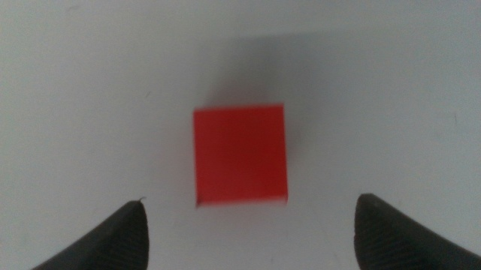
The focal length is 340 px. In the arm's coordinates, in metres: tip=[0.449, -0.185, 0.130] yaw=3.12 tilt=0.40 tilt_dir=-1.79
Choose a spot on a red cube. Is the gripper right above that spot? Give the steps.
Red cube: pixel (239, 137)
Going straight down, the gripper lands at: (242, 192)
Error right in the picture ≈ -0.001 m
Error up in the picture ≈ 0.029 m
Picture right, in the arm's axes = (cos(yaw), sin(yaw)) = (cos(3.12), sin(3.12)) = (-1.000, 0.022)
Picture up, in the arm's axes = (-sin(yaw), cos(yaw)) = (-0.022, -1.000)
Move = error right * picture right + error up * picture up = -0.001 * (-1.000, 0.022) + 0.029 * (-0.022, -1.000) = (0.000, -0.029) m
Target = tip + move = (0.449, -0.185) + (0.000, -0.029) = (0.449, -0.214) m
Length of the move = sqrt(0.000^2 + (-0.029)^2) = 0.029 m
Lined up (within 0.02 m)? 0.029 >= 0.02, so no
